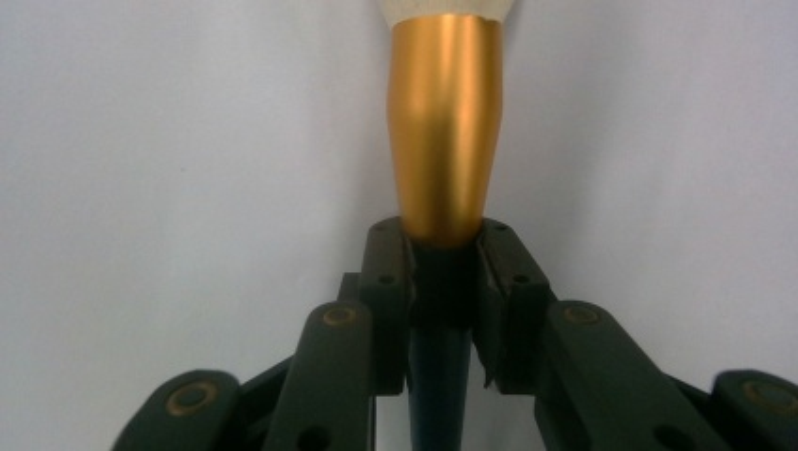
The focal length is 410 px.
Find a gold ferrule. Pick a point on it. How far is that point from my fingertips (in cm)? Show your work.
Where the fingertips would meet: at (434, 253), depth ≈ 11.4 cm
Gold ferrule: at (445, 83), depth ≈ 7.2 cm
Forward = object depth - fingertip depth = 7.2 - 11.4 = -4.2 cm
Right of the fingertips ≈ -0.1 cm
Down from the fingertips ≈ -3.3 cm
Straight-line distance = √(forward² + right² + down²) = √((-4.2)² + (-0.1)² + (-3.3)²) = 5.3 cm
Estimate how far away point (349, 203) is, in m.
0.111
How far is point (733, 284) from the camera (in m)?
0.122
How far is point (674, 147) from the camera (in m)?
0.116
